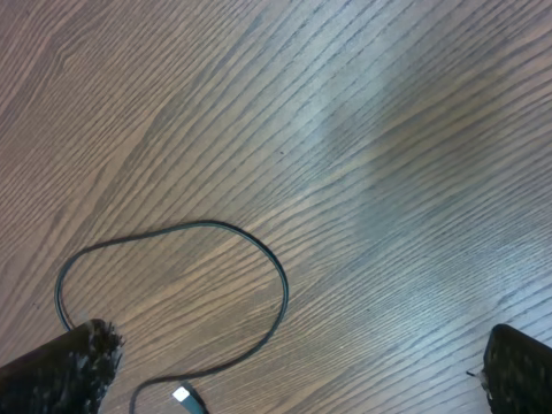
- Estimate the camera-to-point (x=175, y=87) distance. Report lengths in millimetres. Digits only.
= 303
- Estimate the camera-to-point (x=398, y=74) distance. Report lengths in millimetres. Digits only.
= 253
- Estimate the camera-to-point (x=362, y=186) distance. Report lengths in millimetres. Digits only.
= 286
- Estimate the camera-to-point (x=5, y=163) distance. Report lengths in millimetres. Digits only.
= 376
